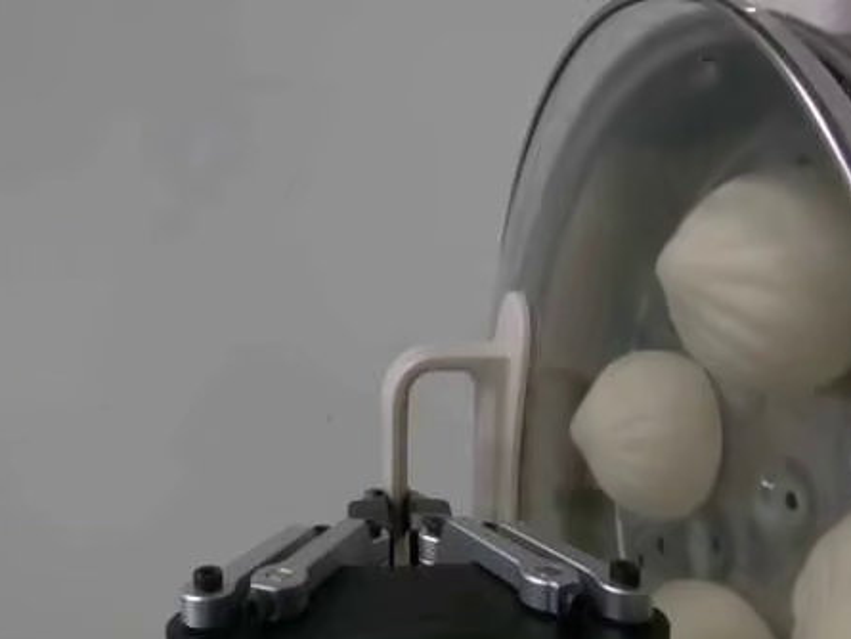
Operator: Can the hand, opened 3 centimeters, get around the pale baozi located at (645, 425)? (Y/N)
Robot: N
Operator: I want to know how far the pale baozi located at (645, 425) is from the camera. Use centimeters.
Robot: 27.3 centimeters
